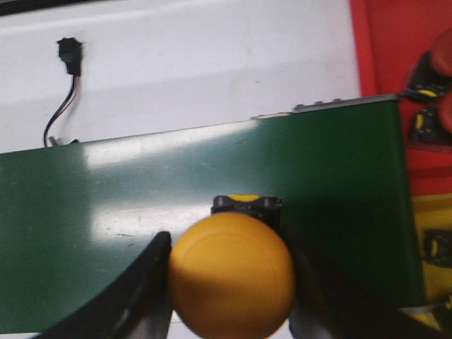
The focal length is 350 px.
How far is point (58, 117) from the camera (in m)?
0.378
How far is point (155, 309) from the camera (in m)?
0.083
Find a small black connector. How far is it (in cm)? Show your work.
Location: (69, 52)
Opposite edges: (69, 38), (69, 73)
Span in pixels = 73 - 38 = 35 px
Actual span ≈ 3.7 cm
Distance = focal length * actual span / span in pixels = 350 * 3.7 / 35 = 37.0 cm
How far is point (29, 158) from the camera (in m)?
0.296
